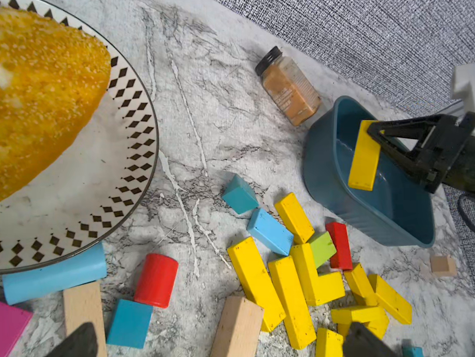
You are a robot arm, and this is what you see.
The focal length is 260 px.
Operator: If the patterned plate at pixel (85, 193) were pushed to the left in the image, would it end up nearer the photo's centre?
Robot: no
Operator: Which side of the patterned plate at pixel (85, 193) do I nudge, left or right, so it ends up farther from the middle of the image?
Robot: right
